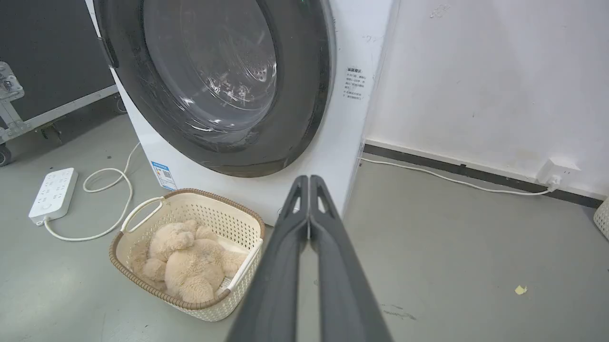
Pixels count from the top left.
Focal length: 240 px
Between the door at x=304, y=94 and the point at x=197, y=253, what's closest to the camera?
door at x=304, y=94
Out of the point at x=463, y=316 and the point at x=435, y=77, which one is the farther away?
point at x=435, y=77
What is the direct line distance between the door at x=304, y=94 and the point at x=463, y=316? I need it in meters. Round it.
0.63
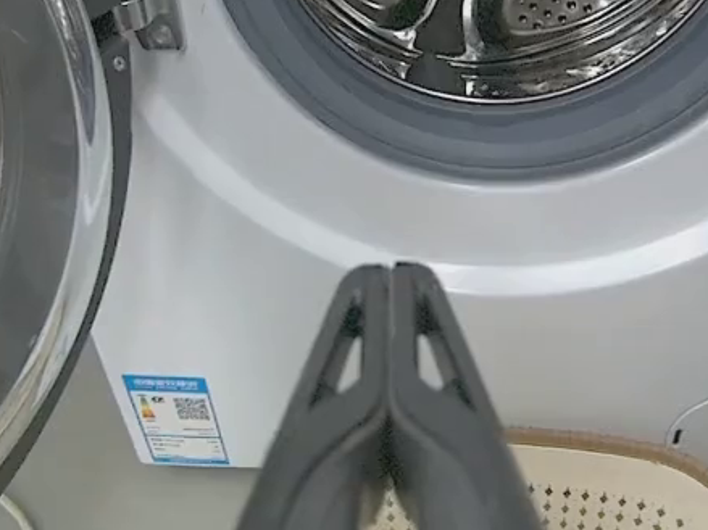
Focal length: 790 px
Between the point at x=162, y=355 and the point at x=10, y=248, what's closest to the camera?
point at x=10, y=248
Out of the point at x=178, y=348 and the point at x=337, y=134, which one is the farther away?
point at x=178, y=348
What is the direct line distance between the point at x=144, y=285 and the point at x=178, y=348? I need it in meters. Round it.
0.06
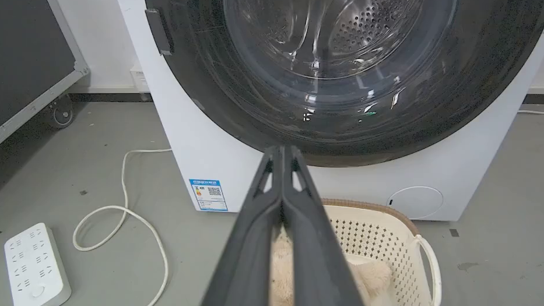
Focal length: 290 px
Between the point at x=498, y=228 and the perforated drum at x=380, y=23, what's closest to the camera?
perforated drum at x=380, y=23
Out of the point at x=290, y=28 and the point at x=17, y=196, which one is the farther away?
point at x=17, y=196
What is the direct line distance between the perforated drum at x=380, y=23 and the point at x=498, y=228? I need it in meters. Round it.
0.56
